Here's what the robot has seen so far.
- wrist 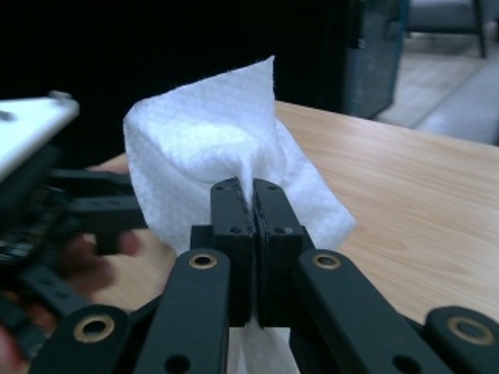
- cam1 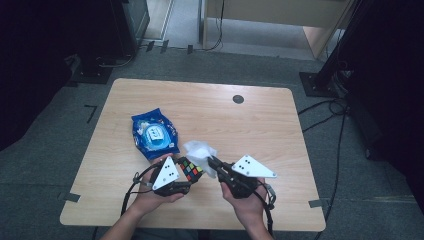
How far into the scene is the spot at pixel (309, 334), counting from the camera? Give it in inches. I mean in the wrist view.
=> Maybe 2.8 inches.
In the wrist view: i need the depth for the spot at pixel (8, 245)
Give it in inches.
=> Roughly 5.6 inches.
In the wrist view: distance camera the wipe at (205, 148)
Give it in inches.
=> It's roughly 4.9 inches from the lens.
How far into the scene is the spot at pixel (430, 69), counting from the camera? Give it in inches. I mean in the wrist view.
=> Its depth is about 101.7 inches.
